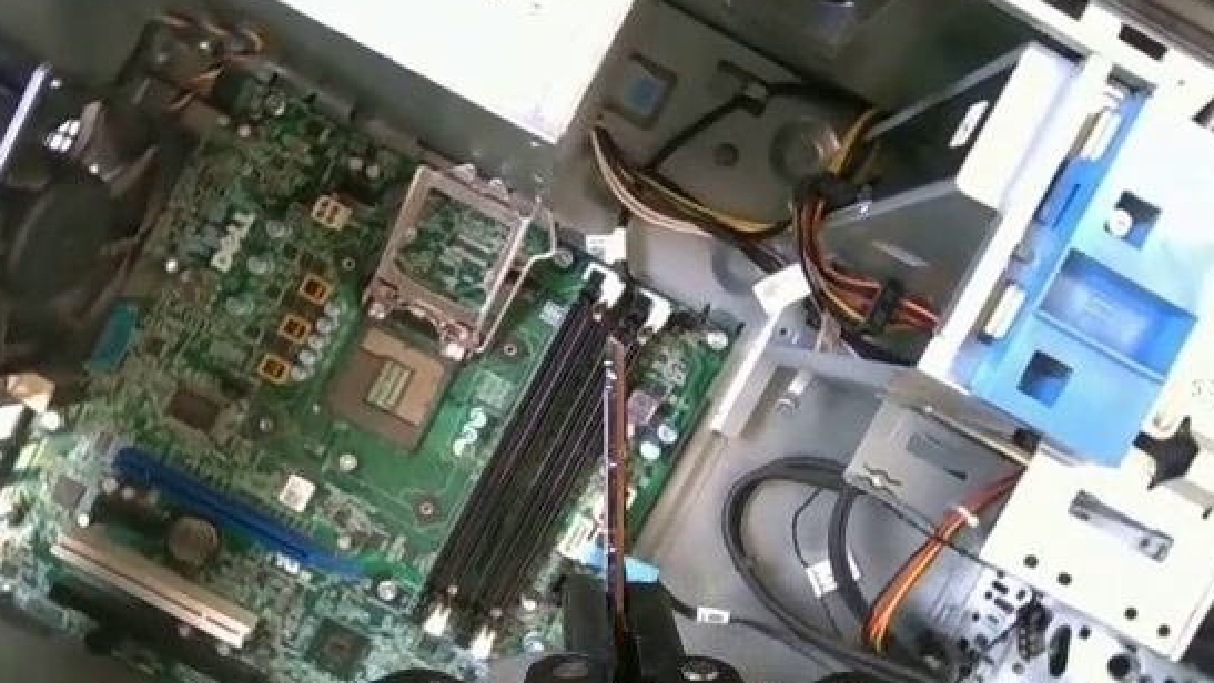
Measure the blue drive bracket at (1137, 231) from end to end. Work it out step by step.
True size ≈ 8.2 cm
Edge pixels: (1030, 427), (1197, 124)
Apparent size = √((1197 - 1030)² + (427 - 124)²) = 346 px
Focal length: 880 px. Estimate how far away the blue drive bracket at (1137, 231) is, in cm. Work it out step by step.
Depth = focal length × true size / apparent size = 880 × 8.2 / 346 = 20.9 cm
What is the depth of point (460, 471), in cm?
36.7
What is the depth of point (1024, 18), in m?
0.210
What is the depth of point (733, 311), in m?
0.373
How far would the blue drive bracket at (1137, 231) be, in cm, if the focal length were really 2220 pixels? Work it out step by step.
Depth = focal length × true size / apparent size = 2220 × 8.2 / 346 = 52.6 cm
